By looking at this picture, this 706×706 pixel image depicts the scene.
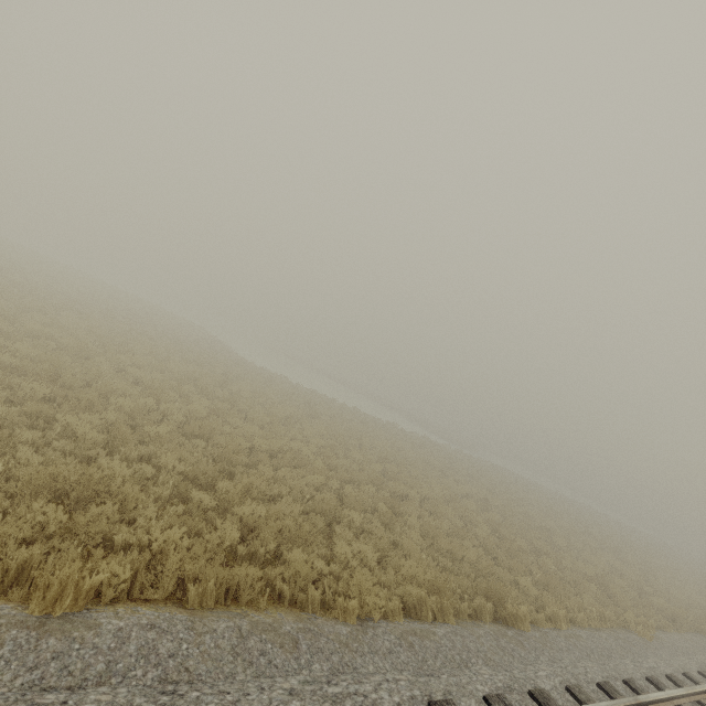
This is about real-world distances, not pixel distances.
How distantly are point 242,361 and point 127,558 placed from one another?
84.4ft

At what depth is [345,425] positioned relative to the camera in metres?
22.9

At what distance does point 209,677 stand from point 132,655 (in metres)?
0.78

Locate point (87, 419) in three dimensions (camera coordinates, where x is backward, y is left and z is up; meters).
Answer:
(-7.23, 5.43, -1.37)

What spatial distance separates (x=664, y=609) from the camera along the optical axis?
544 inches

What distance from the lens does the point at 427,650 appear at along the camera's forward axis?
543cm

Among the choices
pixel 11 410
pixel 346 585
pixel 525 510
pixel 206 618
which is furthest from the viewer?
pixel 525 510

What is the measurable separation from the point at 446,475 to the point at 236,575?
1764cm

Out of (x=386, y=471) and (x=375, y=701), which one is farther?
(x=386, y=471)

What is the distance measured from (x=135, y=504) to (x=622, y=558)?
1066 inches

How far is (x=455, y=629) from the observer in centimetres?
635

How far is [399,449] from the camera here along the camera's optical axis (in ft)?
75.8

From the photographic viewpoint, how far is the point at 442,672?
5.04 meters

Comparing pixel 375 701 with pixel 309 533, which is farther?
pixel 309 533

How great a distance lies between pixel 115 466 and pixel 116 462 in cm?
12

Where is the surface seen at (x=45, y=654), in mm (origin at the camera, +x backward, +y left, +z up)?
(-3146, 2738, -2689)

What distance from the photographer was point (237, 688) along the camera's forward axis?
3520 mm

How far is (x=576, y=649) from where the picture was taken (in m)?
7.54

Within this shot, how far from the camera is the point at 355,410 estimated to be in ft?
103

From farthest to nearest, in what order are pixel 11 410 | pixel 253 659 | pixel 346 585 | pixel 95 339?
1. pixel 95 339
2. pixel 11 410
3. pixel 346 585
4. pixel 253 659

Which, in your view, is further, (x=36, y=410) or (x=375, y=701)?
(x=36, y=410)

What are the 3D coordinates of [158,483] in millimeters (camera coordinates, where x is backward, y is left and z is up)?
(-7090, 3910, -2625)
